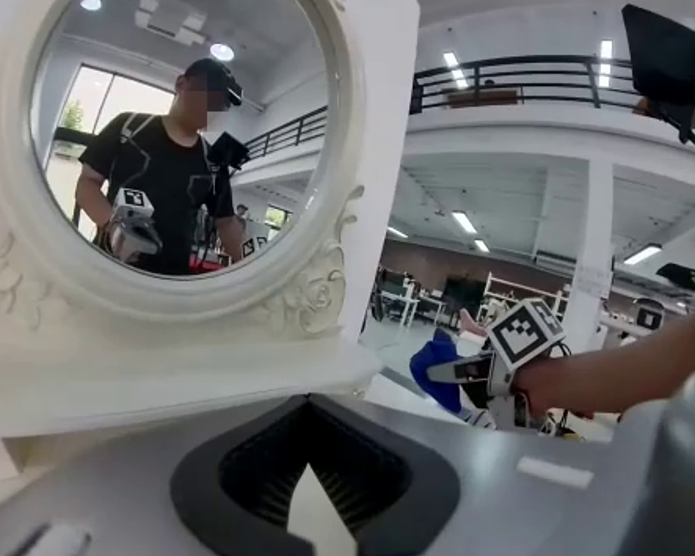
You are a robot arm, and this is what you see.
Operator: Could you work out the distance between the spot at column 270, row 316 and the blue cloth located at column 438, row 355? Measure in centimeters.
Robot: 27.8
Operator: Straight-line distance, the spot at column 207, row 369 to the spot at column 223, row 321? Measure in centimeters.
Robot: 7.5
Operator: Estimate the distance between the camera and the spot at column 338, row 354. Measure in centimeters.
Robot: 44.1
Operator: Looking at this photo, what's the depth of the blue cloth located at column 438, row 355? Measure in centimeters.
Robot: 36.3
